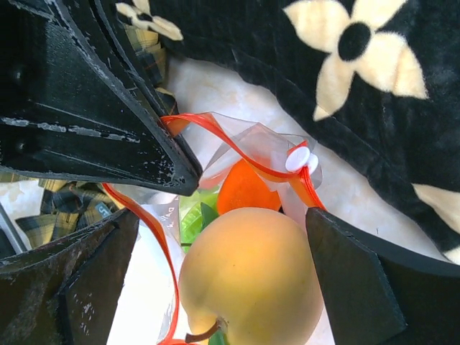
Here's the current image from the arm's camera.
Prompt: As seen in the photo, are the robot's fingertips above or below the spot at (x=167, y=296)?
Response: above

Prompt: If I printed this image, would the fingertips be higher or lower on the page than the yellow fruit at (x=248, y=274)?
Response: higher

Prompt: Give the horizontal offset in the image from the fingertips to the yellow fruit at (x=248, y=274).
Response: right: 1.2 centimeters

